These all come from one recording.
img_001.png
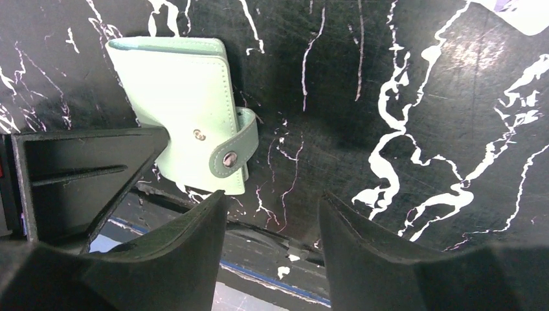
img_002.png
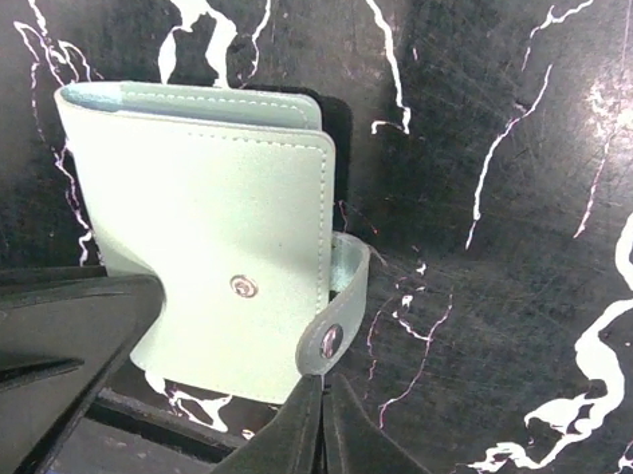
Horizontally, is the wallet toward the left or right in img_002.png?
left
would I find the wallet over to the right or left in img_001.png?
left
